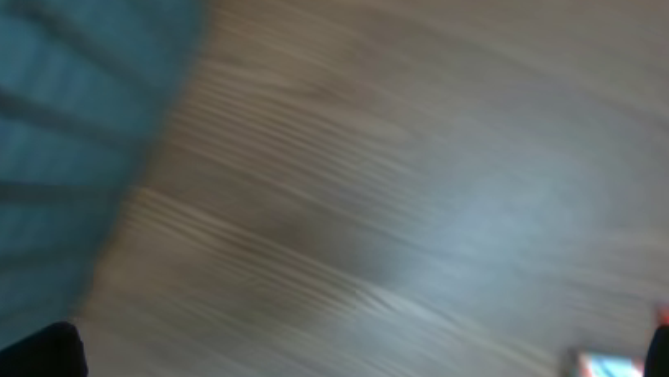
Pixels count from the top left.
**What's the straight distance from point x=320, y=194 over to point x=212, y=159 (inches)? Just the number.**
3.5

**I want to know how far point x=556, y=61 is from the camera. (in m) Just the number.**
0.423

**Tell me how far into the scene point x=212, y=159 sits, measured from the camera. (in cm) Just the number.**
42.4

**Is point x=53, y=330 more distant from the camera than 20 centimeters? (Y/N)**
N.

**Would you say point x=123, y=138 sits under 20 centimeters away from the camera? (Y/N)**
N.

